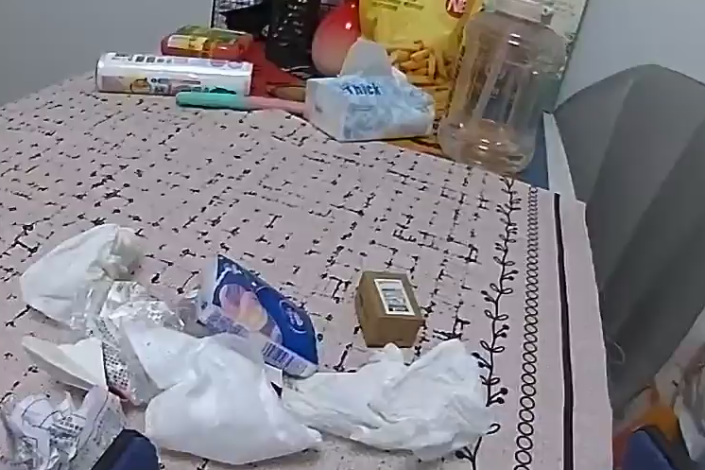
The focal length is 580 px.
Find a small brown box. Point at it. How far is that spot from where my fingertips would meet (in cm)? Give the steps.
Where the fingertips would meet: pixel (384, 425), depth ≈ 13.1 cm
Small brown box: pixel (389, 316), depth ≈ 35.8 cm
Ahead = object depth - fingertip depth = 35.8 - 13.1 = 22.7 cm
Right of the fingertips ≈ 0.3 cm
Down from the fingertips ≈ -0.9 cm
Straight-line distance = √(ahead² + right² + down²) = √(22.7² + 0.3² + (-0.9)²) = 22.7 cm
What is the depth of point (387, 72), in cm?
67.4
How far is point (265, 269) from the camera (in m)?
0.416
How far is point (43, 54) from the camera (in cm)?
124.2
